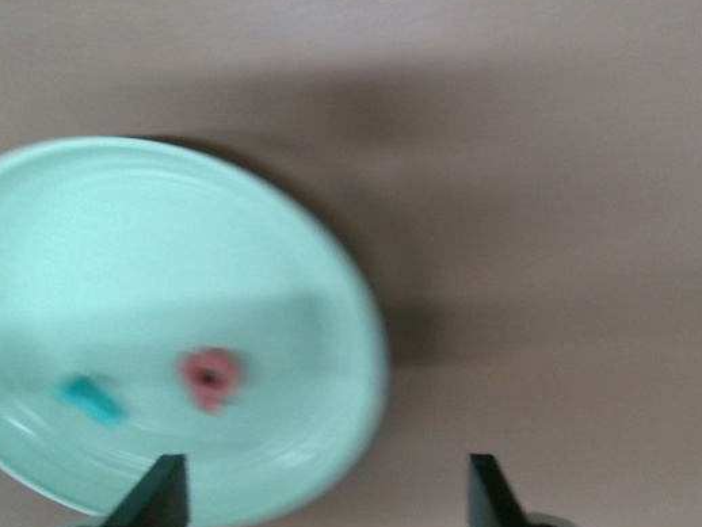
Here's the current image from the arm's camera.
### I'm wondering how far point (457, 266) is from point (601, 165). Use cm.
7.3 cm.

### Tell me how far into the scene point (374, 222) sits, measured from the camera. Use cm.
22.9 cm.

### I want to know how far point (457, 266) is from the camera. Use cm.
23.5 cm.

